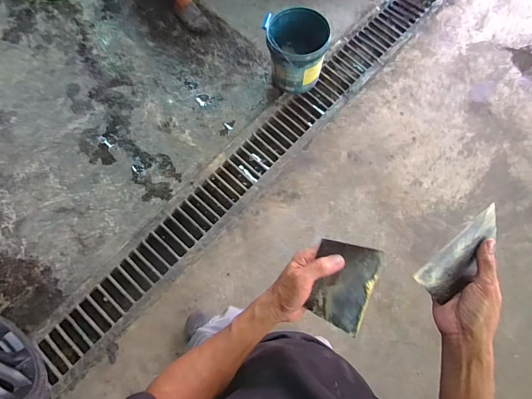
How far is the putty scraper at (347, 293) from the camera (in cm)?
45.5
